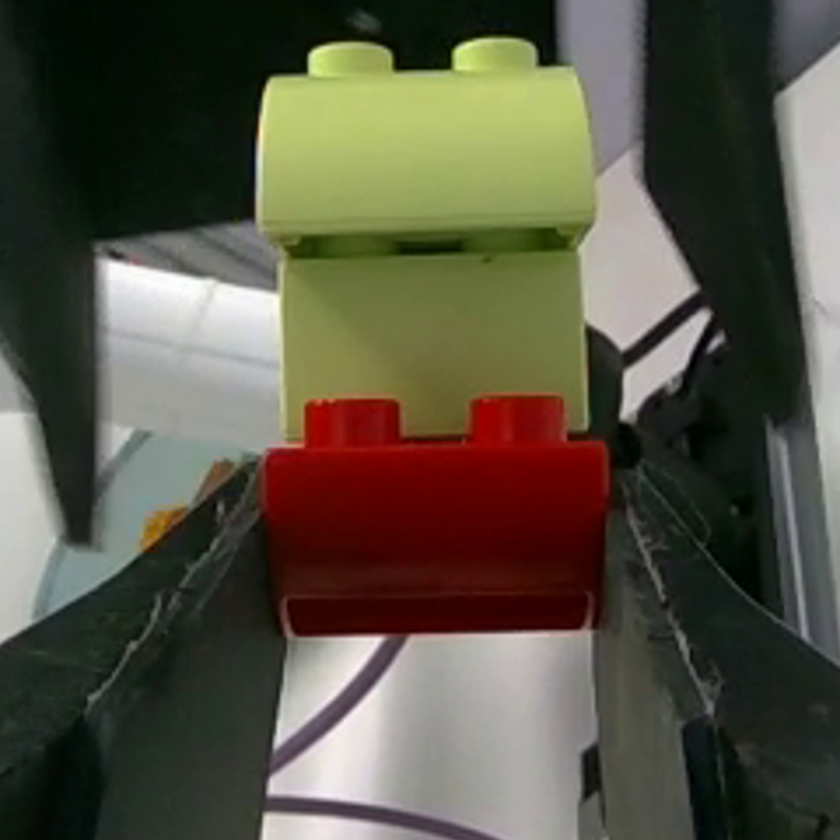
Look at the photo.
Check the length of the red brick. No need to be exact. Tell me briefly. -> Somewhere around 31 millimetres.
